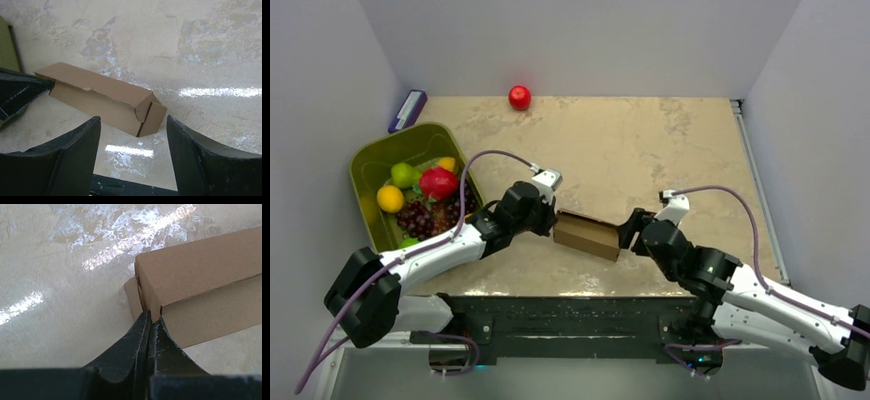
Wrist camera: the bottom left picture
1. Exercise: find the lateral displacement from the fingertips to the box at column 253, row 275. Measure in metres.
0.055 to the right
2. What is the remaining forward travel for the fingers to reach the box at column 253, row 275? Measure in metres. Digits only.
0.011
